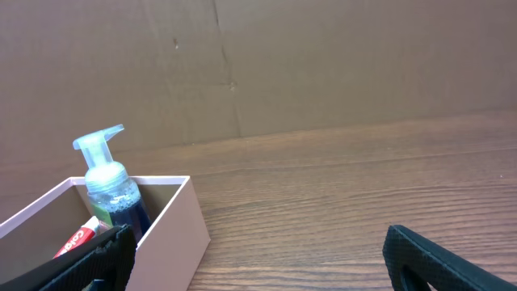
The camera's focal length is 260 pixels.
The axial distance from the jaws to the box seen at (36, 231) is 16.5 cm.
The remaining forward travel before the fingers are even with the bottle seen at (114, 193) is 16.1 cm.
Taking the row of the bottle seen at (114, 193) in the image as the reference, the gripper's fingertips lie below it.
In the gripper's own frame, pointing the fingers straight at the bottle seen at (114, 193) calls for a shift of 15.4 cm left and 9.4 cm down.
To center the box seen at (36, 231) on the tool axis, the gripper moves 26.3 cm left and 15.2 cm down.
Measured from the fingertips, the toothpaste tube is 33.1 cm away.
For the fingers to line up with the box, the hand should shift 26.3 cm left.
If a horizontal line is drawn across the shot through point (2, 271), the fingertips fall above it.
